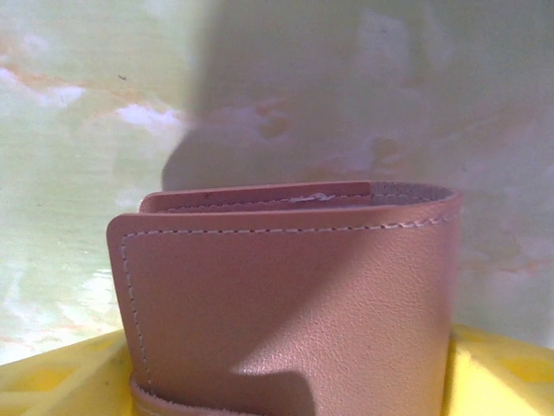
Question: What's the distance to the folded brown card holder seen at (286, 295) from the camera position? Use m.
Answer: 0.062m

Question: What's the distance to the surface at (83, 253) from the camera position? Use m.
Answer: 0.091m

Question: What's the distance to the surface at (96, 358) from the camera position? Use m.
Answer: 0.072m

Question: What's the distance to the surface at (274, 309) from the camera position? Use m.
Answer: 0.063m

Question: What's the distance to the surface at (102, 236) from the camera position? Use m.
Answer: 0.090m

Question: What's the distance to the surface at (76, 328) from the camera position? Use m.
Answer: 0.097m

Question: Give the depth of the surface at (49, 111) relative to the camera. Use m.
Answer: 0.082m

Question: Tell me the distance from the viewpoint to the surface at (272, 65). Use m.
Answer: 0.081m

